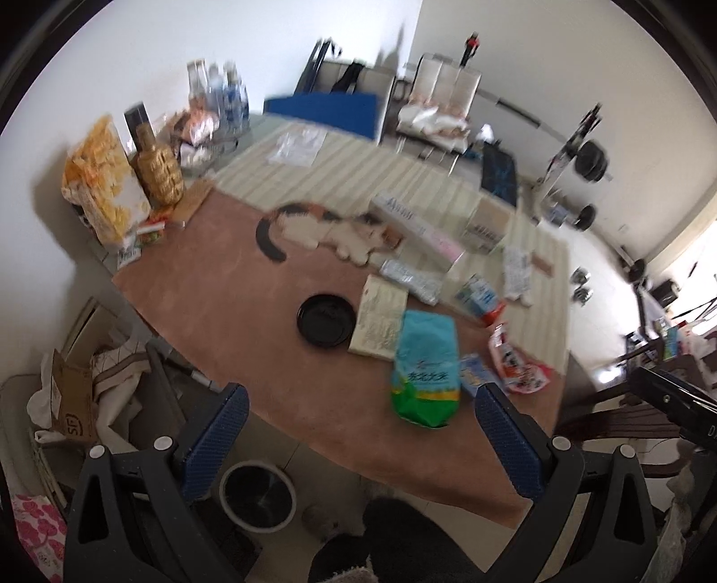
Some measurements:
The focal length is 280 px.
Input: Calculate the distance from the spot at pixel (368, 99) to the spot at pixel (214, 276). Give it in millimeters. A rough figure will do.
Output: About 945 millimetres.
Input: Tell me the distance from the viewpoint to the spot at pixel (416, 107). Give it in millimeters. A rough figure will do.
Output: Somewhere near 1310 millimetres.
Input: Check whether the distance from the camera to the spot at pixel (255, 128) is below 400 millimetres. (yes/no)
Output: No.
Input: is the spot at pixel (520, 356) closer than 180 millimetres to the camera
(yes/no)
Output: No.
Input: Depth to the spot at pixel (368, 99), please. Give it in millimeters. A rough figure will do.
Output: Somewhere near 893 millimetres.
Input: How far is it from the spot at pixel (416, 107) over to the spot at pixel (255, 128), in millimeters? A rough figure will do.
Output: 1108 millimetres or so.
